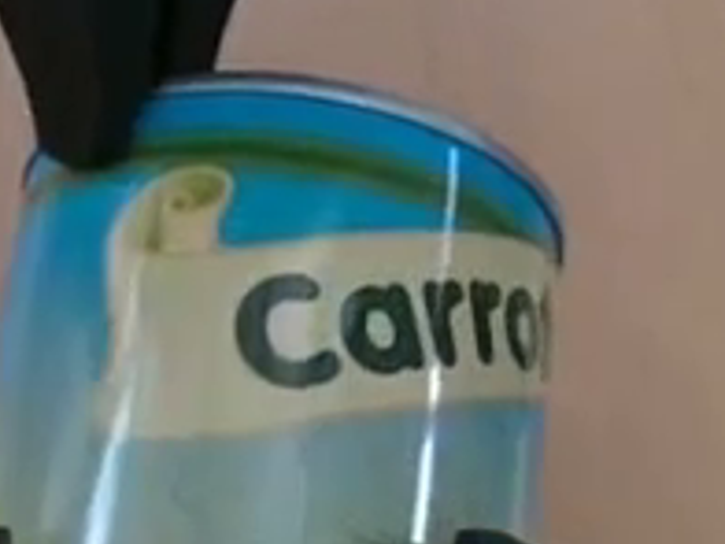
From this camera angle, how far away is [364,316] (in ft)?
0.378

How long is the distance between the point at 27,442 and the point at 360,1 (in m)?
0.131

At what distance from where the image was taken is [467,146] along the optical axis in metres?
0.129

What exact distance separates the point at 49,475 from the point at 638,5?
0.531 ft

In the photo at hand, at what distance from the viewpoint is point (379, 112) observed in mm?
125

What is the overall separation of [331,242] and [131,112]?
0.083 feet

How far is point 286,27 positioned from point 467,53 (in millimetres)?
32

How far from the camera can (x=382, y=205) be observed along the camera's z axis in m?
0.121

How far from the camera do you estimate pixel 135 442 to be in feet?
0.353

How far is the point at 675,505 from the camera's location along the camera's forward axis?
192 mm

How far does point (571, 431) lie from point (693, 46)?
80 millimetres

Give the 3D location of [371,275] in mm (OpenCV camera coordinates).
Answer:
(0, 0, 117)

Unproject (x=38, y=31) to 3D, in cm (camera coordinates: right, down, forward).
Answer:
(-3.3, -2.4, 12.1)

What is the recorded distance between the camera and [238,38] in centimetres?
21.4

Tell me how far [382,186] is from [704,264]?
106 millimetres

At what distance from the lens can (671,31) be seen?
23.4cm

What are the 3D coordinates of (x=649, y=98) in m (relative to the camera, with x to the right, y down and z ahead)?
(0.048, -0.030, 0.227)

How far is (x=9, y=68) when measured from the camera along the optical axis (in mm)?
201
